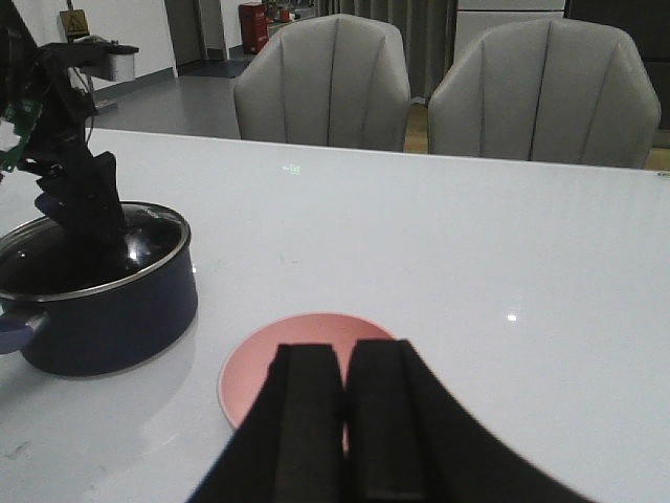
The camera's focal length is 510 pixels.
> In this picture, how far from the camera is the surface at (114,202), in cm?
about 45.2 centimeters
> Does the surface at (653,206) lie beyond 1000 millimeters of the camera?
no
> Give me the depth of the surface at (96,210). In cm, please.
about 43.7 centimeters
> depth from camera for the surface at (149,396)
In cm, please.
about 42.2 centimeters
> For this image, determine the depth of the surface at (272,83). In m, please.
about 1.386 meters
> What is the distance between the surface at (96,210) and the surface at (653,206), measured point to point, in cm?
about 67.6 centimeters
